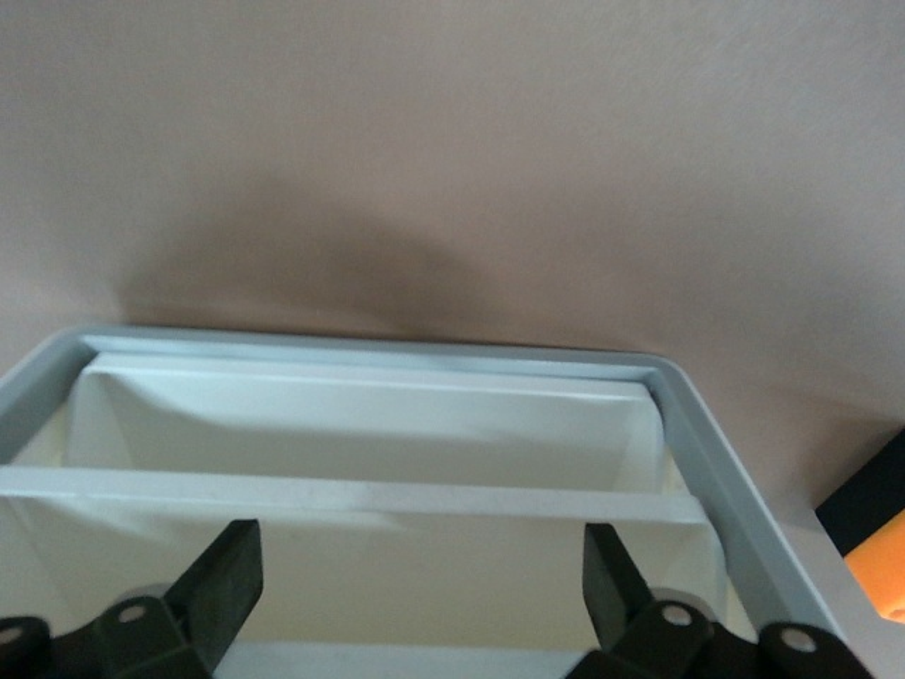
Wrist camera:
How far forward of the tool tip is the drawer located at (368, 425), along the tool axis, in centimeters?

9.3

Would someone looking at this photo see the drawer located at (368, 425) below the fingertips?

no

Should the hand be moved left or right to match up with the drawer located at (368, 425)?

left

